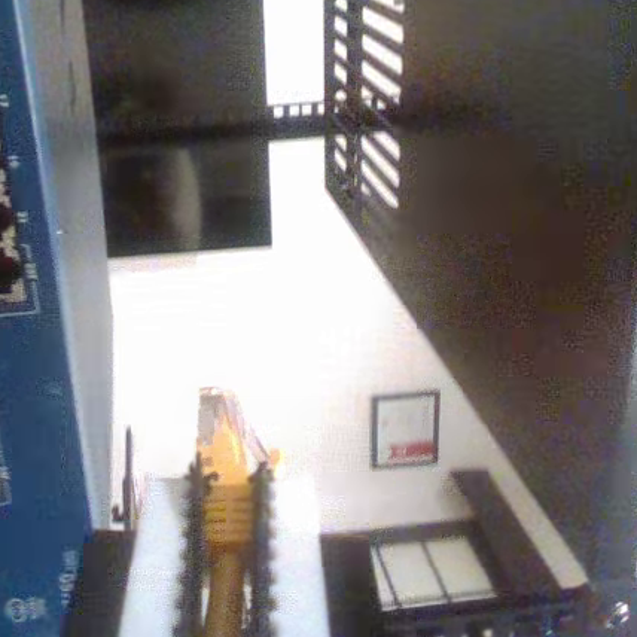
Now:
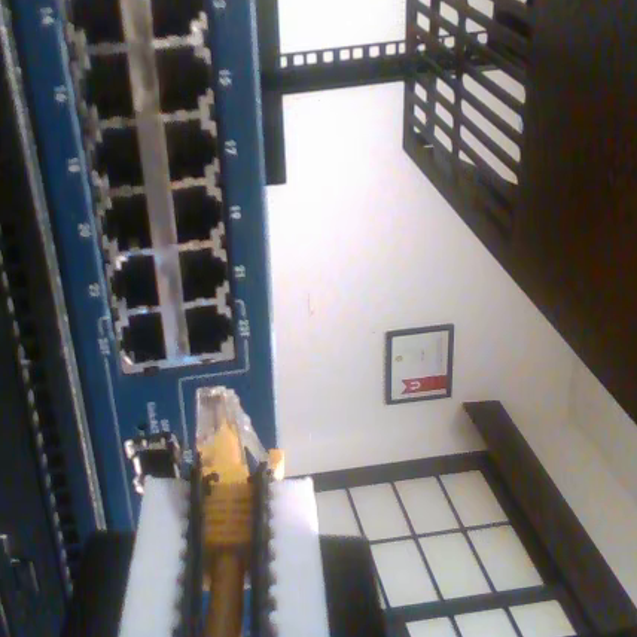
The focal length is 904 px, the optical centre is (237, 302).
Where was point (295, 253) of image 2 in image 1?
[281, 314]
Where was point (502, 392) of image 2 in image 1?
[488, 459]
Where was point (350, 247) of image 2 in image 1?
[335, 309]
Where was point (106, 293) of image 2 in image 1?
out of view
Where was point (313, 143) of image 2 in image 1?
[299, 206]
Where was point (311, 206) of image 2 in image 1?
[297, 267]
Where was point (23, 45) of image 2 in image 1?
out of view
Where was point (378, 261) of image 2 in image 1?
[363, 323]
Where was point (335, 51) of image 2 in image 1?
[285, 107]
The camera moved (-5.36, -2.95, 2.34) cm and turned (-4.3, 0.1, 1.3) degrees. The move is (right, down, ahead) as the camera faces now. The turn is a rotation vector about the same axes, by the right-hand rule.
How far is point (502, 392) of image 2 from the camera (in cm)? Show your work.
Same point in image 1: (488, 459)
Lens distortion: small
Without the rotation = (488, 459) rotated by (4.3, -0.1, -1.3) degrees = (487, 384)
Disparity in x = 487 - 502 = -15 px
Pixels from centre = 487 - 237 = 250 px
Depth = (focal length * move right - pixels from centre * move ahead) / disparity = (904 * (-5.36) - 250 * 2.34) / (-15) = (-4845.44 - 585) / (-15) = -5430.44 / (-15) = 362.0 cm
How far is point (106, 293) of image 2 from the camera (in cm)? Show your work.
Same point in image 1: out of view, so can't triangulate
Depth by eye ~ 19.2 cm
